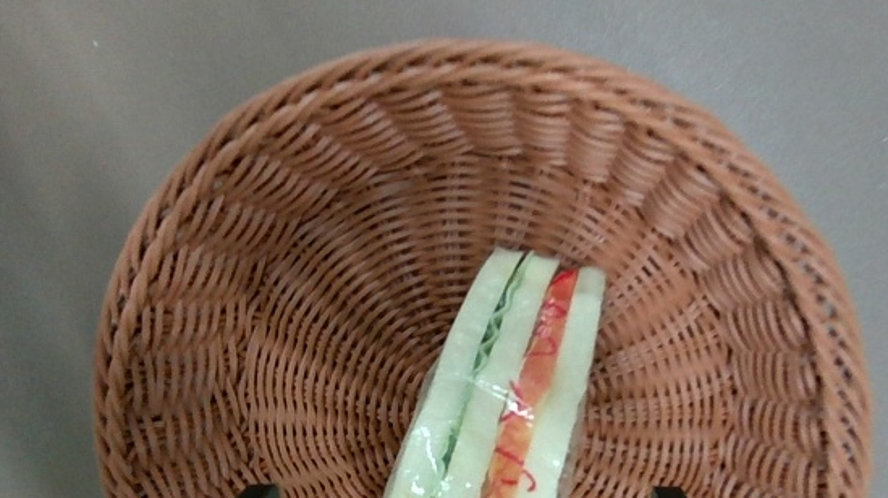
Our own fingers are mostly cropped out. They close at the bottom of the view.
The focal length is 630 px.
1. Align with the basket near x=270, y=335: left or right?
left
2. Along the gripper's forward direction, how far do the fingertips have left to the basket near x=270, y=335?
11.7 centimeters
